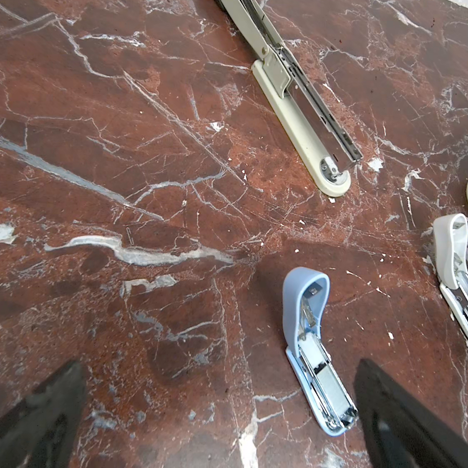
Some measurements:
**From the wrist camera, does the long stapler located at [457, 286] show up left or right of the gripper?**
Right.

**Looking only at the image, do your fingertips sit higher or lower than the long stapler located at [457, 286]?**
Lower.

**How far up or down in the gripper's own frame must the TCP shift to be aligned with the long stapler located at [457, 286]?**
Down by 7.2 cm.

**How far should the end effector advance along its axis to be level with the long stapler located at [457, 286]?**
12.8 cm.

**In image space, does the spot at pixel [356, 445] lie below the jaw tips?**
Yes.

